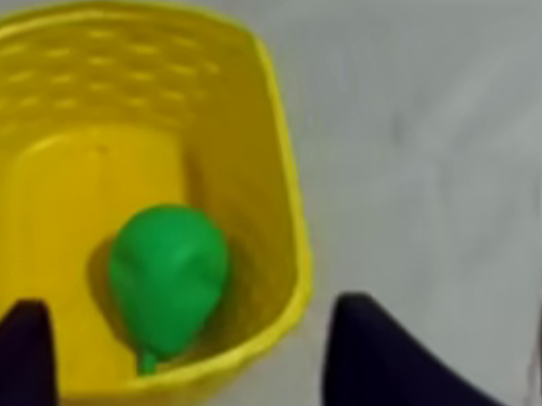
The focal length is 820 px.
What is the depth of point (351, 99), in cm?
58.3
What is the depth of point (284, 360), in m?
0.476
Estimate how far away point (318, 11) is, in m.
0.630
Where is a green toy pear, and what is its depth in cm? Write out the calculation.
Position in the image: (167, 280)
Endpoints: (145, 211), (197, 342)
Apparent size = sqrt((197 - 145)**2 + (342 - 211)**2) = 141 px
Physical size ~ 8.1 cm
Depth = focal length * physical size / apparent size = 820 * 8.1 / 141 = 47.1 cm
